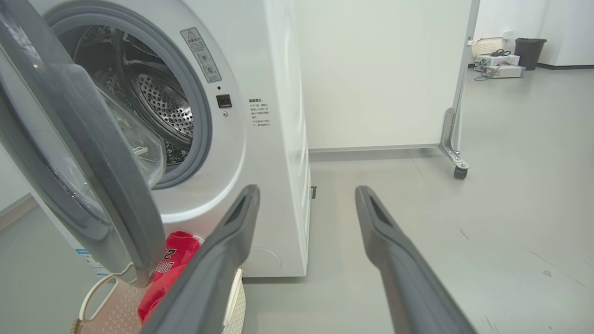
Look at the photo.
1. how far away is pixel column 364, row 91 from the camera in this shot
91.2 cm.
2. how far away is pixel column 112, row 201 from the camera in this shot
19.4 cm.
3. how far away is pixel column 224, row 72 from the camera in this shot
35.0 cm.
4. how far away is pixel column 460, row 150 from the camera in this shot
106.5 cm.
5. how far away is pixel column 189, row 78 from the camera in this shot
35.6 cm.
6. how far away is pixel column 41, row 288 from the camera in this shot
61.2 cm.
